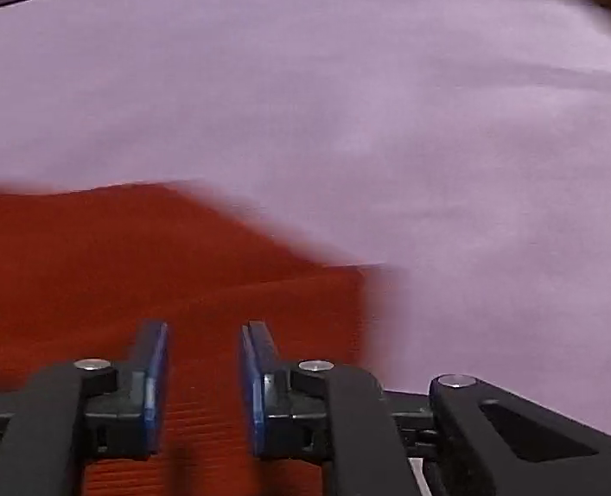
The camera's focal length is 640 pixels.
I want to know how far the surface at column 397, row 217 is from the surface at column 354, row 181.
Roughly 31 mm
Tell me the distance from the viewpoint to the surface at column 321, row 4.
Roughly 476 mm
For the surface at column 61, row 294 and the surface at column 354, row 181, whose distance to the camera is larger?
The surface at column 354, row 181
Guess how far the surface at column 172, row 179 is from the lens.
Roughly 305 mm
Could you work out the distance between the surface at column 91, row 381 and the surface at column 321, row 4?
Roughly 439 mm
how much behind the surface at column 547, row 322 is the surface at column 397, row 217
Roughly 48 mm
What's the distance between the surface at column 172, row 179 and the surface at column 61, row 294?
Roughly 93 mm
